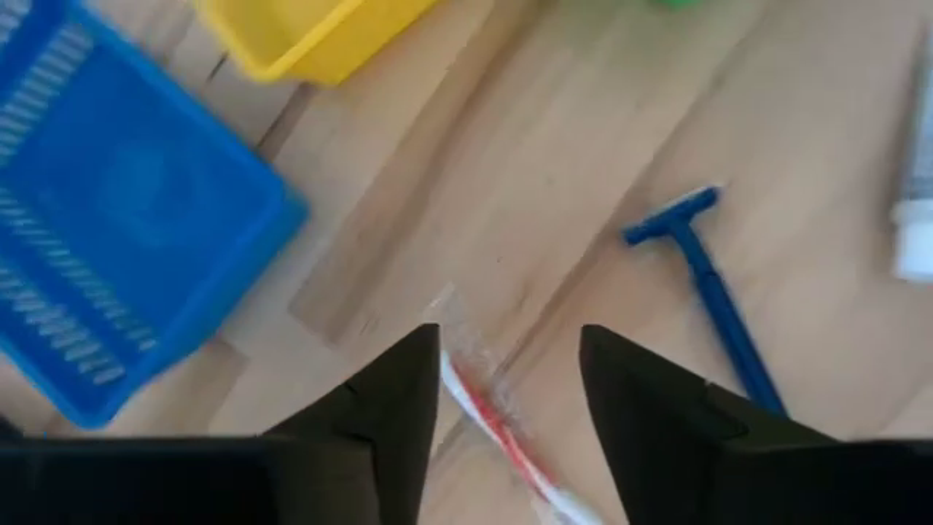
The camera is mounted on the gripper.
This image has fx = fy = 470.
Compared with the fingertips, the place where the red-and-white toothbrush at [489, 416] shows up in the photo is lower.
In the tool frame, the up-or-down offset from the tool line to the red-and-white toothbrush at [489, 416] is 8 centimetres down.
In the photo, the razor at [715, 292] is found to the right of the gripper.
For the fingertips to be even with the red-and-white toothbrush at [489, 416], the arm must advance 7 centimetres.
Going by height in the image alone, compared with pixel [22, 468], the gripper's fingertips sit higher.
